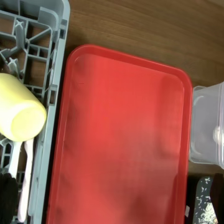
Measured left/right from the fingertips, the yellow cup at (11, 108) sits 119 millimeters left.
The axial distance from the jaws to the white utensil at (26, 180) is 165 millimeters.
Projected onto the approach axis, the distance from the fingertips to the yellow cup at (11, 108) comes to 140 millimeters.
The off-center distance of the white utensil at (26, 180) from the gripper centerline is 138 millimeters left.
